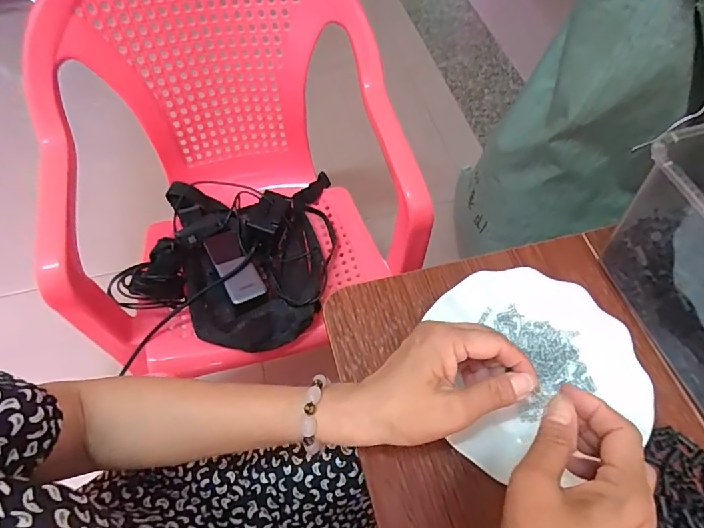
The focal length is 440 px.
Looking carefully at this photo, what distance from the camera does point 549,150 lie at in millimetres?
685

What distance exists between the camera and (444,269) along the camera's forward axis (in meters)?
0.451

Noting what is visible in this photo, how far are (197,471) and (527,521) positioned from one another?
319 mm

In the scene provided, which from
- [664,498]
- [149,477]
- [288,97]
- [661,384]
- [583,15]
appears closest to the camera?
[664,498]

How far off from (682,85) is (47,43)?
81.3cm

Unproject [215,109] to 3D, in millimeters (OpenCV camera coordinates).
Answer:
(-213, -242, 692)

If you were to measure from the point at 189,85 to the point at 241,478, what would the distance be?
21.15 inches

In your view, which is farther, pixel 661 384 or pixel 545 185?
pixel 545 185

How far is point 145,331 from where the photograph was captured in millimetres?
619

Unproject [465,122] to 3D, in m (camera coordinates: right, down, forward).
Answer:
(0.339, -0.425, 1.329)

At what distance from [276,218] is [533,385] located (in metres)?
0.461

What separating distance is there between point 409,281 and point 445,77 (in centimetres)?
117.0

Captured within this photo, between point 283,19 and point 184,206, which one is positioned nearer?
point 283,19

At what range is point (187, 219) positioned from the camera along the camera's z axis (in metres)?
0.723

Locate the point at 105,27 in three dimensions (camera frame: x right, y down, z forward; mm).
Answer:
(-314, -300, 563)

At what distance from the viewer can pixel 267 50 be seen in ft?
2.113

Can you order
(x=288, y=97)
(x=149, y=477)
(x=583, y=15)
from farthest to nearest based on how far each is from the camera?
(x=288, y=97)
(x=583, y=15)
(x=149, y=477)

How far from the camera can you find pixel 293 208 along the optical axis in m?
0.749

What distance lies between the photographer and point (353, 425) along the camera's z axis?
0.296 meters

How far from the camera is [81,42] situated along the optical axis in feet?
1.832

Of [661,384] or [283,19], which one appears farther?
[283,19]

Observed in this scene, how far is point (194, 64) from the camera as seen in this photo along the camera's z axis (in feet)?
2.102

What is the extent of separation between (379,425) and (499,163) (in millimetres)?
614
